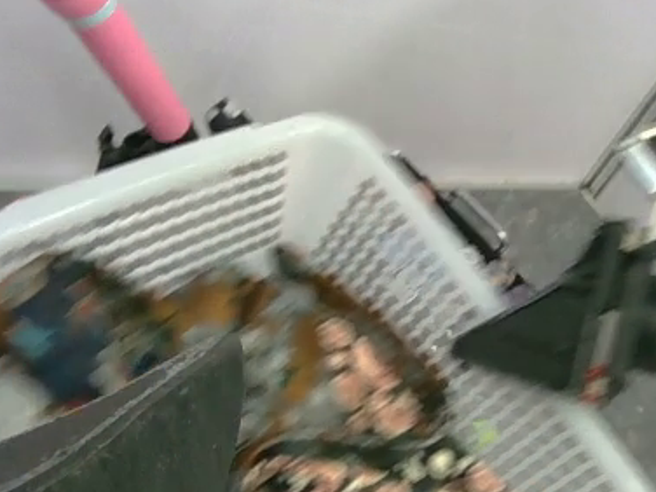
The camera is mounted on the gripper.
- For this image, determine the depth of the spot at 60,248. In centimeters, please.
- Maybe 40.0 cm.
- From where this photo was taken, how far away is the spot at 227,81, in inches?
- 33.0 in.
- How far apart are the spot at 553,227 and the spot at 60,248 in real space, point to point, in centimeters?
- 80.7 cm
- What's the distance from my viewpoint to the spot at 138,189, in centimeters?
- Estimated at 41.1 cm.
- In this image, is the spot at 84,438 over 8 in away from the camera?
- no
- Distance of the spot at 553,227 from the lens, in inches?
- 41.9 in from the camera.
